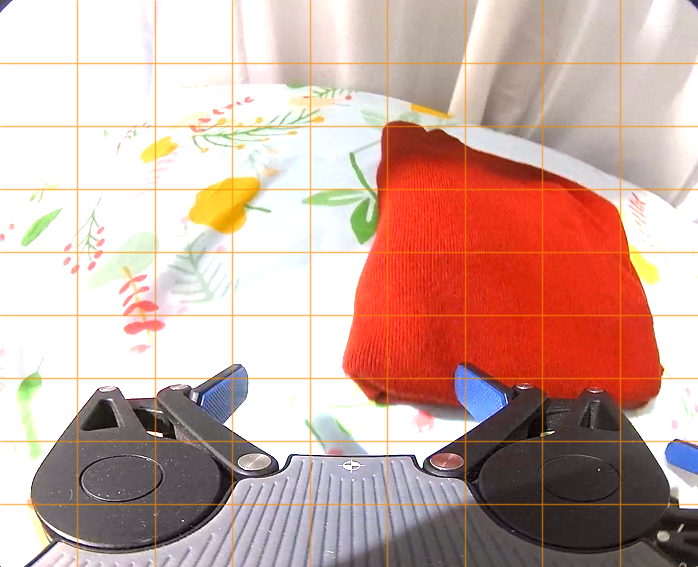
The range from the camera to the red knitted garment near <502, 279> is 17.2cm.
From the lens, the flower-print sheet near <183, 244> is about 25.7cm away.
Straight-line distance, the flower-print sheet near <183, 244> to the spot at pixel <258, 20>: 41.7cm.
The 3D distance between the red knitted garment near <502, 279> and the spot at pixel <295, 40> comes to 48.9cm.
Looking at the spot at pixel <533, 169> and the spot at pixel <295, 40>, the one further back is the spot at pixel <295, 40>.
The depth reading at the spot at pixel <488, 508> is 4.6cm.
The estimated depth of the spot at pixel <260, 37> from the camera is 40.9cm.
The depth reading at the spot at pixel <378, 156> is 33.9cm.
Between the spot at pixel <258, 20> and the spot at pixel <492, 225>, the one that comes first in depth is the spot at pixel <492, 225>.
